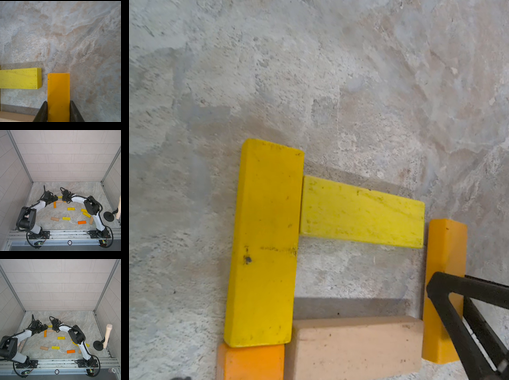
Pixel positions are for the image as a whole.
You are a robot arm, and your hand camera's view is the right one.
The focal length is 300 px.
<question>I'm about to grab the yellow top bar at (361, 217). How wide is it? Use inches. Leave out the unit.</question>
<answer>1.1</answer>
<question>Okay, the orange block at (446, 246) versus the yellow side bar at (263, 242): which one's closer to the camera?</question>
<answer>yellow side bar</answer>
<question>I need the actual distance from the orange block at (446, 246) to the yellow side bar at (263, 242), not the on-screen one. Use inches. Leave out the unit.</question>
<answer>5.0</answer>
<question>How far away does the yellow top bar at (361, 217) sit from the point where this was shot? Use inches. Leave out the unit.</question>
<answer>6.6</answer>
